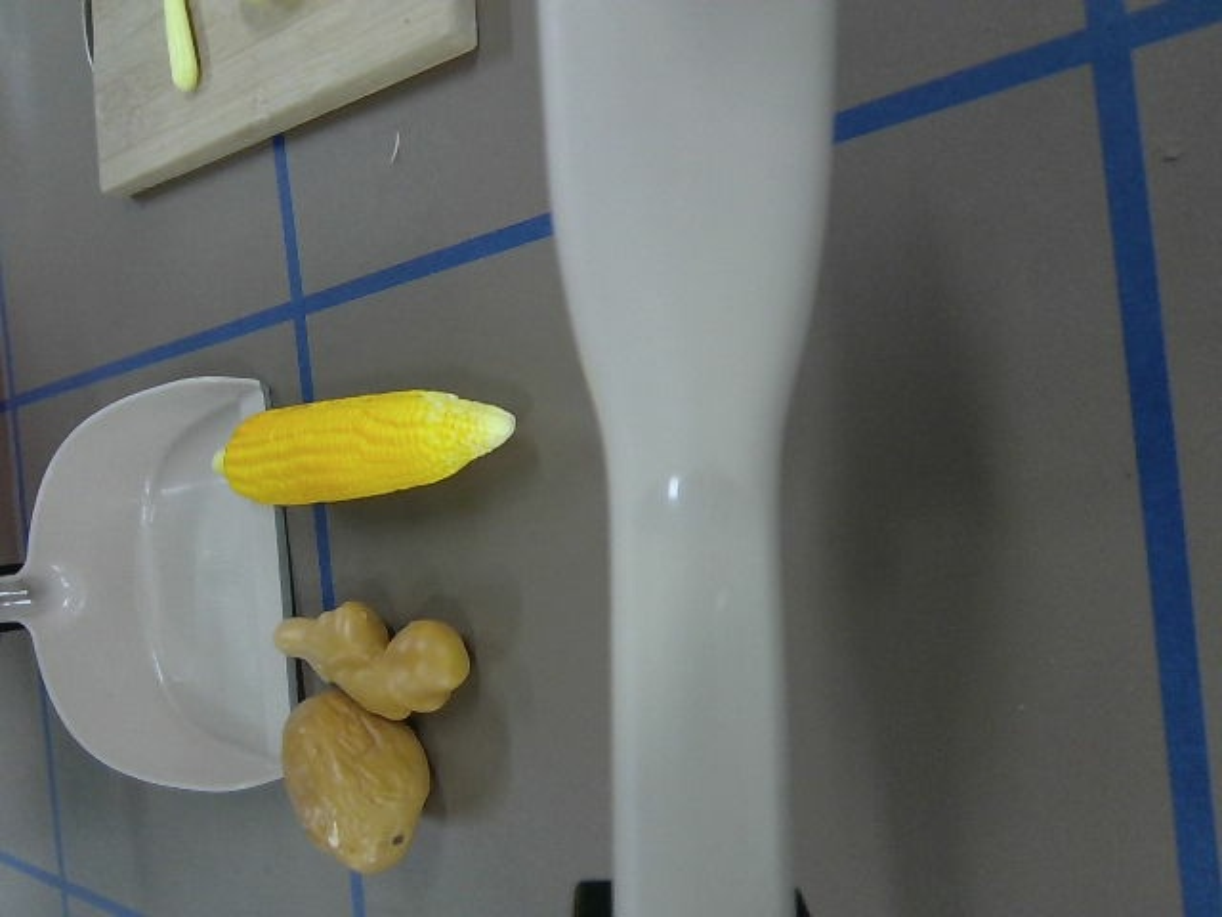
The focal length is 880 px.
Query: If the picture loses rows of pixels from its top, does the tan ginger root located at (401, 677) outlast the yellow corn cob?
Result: yes
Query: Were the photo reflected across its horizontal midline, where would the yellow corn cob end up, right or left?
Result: left
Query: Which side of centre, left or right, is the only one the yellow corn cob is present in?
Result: left
